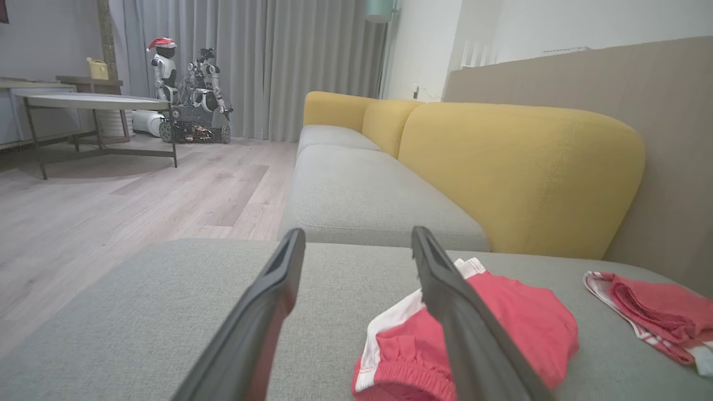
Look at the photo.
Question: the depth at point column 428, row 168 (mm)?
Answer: 1253 millimeters from the camera.

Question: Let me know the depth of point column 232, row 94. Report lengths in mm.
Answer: Around 3319 millimeters.

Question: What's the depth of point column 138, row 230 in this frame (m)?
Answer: Close to 1.126 meters.

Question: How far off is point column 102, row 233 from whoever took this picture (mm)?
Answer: Maybe 1066 millimeters.

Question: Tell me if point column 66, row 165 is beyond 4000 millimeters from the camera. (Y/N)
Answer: N

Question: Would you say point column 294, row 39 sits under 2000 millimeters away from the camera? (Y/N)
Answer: N

